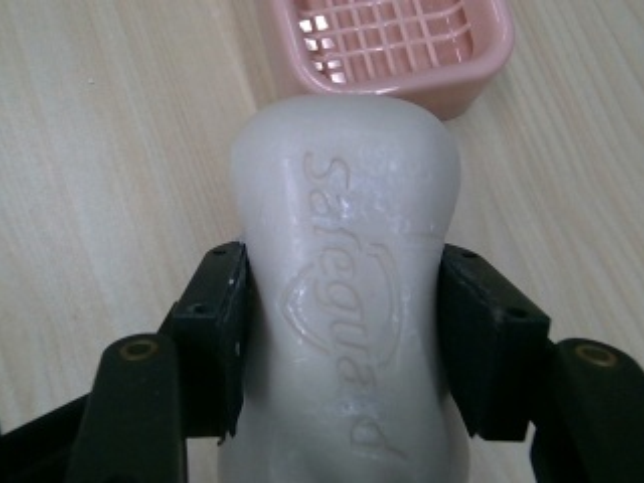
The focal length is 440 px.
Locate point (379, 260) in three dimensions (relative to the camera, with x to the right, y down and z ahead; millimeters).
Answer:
(9, 3, 69)

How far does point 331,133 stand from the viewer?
2.85 inches

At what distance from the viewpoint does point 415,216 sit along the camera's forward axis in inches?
2.79

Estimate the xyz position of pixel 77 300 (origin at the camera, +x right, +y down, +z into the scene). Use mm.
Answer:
(-92, 22, 158)

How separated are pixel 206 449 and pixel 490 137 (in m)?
0.169

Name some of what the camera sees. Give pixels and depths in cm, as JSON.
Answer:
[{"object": "dish", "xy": [387, 47], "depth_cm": 17.0}]

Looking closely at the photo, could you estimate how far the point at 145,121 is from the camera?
0.560 ft

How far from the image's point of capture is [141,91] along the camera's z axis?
172 millimetres

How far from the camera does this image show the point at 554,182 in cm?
19.1

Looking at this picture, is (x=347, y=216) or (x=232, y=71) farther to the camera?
(x=232, y=71)

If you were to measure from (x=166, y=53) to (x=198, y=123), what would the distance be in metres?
0.033

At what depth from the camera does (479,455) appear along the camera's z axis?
170mm

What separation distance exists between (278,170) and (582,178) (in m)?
0.169

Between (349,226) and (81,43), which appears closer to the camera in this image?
(349,226)

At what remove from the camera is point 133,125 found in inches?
6.69

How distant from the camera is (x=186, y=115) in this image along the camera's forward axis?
0.173m

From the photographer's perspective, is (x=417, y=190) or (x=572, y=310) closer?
(x=417, y=190)

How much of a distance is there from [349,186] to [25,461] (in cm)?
6.2
